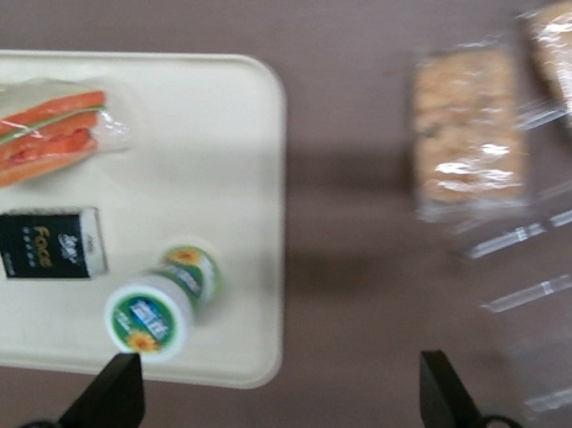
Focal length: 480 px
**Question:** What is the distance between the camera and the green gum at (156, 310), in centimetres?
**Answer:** 31.6cm

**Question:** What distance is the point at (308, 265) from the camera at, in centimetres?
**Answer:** 37.8cm

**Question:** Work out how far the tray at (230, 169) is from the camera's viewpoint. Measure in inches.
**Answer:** 14.4in

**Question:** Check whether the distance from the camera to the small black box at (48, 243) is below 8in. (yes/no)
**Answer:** no

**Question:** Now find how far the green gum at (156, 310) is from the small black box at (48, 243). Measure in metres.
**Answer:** 0.119m

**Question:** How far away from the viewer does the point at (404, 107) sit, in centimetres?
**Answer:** 33.3cm

